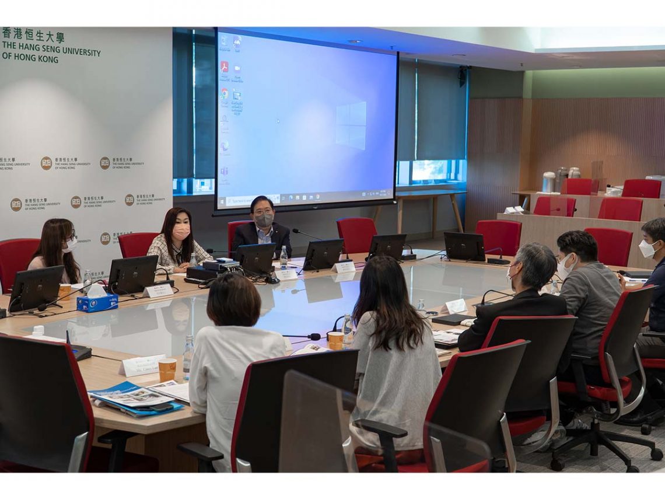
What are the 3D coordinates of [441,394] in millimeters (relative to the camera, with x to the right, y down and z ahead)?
(362, 478, 2551)

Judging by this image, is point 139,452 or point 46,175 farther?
point 46,175

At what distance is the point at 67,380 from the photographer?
8.28ft

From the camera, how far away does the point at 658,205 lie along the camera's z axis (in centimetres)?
995

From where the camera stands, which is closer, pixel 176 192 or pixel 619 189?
pixel 176 192

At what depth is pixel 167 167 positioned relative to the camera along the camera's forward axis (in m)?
7.91

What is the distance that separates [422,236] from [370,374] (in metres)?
10.7

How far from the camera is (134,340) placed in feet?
12.4

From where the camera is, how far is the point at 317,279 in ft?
18.9

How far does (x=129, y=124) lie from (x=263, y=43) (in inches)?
77.9

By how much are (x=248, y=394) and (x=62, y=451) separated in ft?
2.32

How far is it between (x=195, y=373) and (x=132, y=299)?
7.39 ft

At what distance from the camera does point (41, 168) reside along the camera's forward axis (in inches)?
266

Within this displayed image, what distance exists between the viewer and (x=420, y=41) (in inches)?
375

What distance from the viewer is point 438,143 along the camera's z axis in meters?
13.7

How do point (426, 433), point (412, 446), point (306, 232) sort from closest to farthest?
point (426, 433) < point (412, 446) < point (306, 232)

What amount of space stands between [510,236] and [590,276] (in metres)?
3.23

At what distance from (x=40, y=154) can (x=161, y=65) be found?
162cm

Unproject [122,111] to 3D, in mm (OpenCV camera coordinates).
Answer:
(-2012, -1326, 7402)

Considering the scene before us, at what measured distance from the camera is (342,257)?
6492 millimetres

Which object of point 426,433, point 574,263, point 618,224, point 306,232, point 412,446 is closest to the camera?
point 426,433

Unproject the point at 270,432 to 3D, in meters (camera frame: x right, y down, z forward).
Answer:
(-0.20, 0.58, 2.45)

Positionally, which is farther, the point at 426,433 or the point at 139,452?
the point at 139,452
